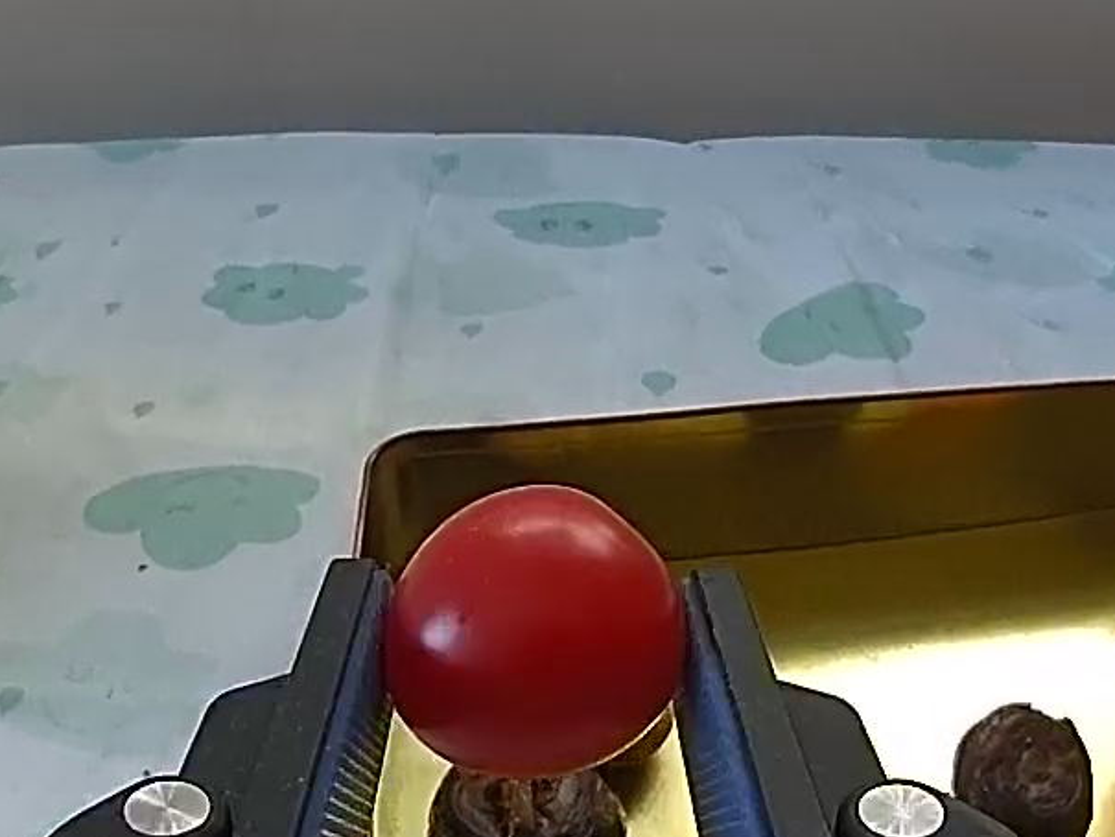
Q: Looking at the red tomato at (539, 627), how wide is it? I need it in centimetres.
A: approximately 3.0 centimetres
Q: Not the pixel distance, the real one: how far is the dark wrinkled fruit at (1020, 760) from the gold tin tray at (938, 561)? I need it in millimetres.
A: approximately 89 millimetres
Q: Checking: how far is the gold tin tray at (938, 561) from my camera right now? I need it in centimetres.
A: approximately 29.0 centimetres
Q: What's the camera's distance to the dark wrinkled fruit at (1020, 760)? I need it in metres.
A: approximately 0.205 metres
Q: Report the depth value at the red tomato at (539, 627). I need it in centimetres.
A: approximately 10.4 centimetres
